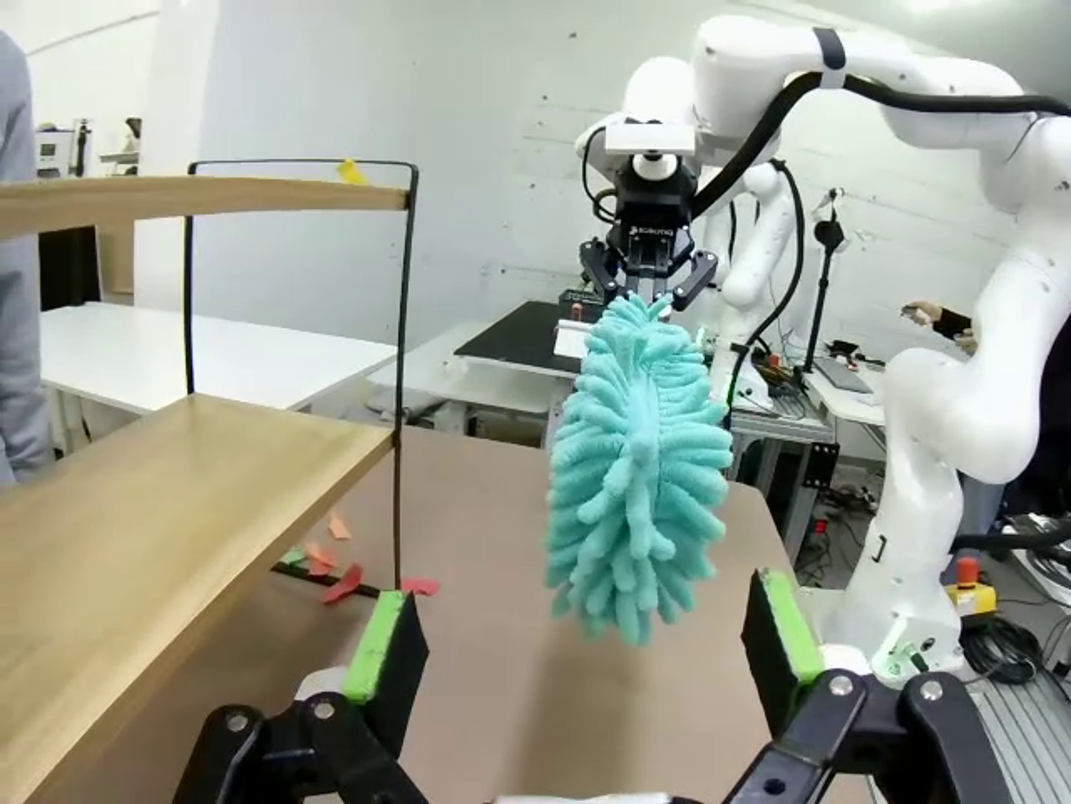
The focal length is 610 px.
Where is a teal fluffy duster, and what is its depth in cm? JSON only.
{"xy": [641, 453], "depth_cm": 18.9}
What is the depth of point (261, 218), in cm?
192.0
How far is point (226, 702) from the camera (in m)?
0.36
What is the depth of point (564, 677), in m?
0.44
